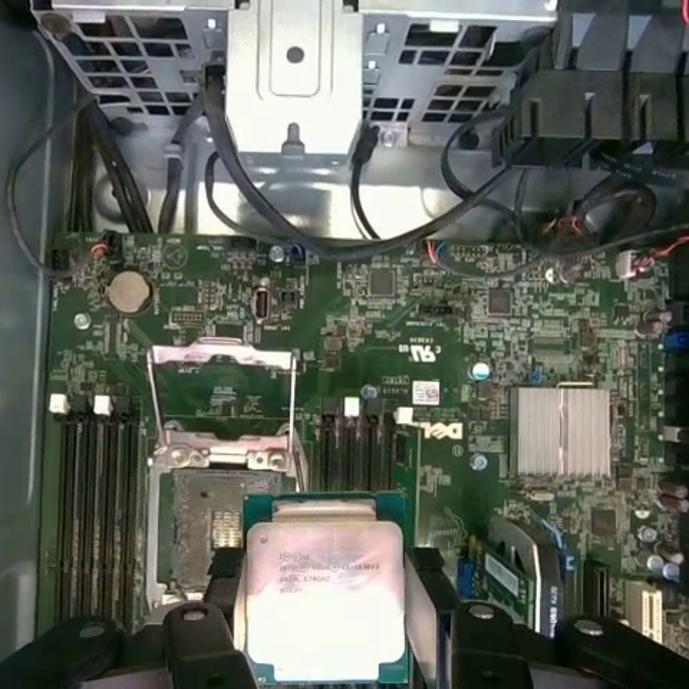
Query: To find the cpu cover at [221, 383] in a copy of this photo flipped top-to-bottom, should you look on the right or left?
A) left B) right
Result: A)
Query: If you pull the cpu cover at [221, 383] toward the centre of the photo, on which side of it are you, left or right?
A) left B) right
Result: B)
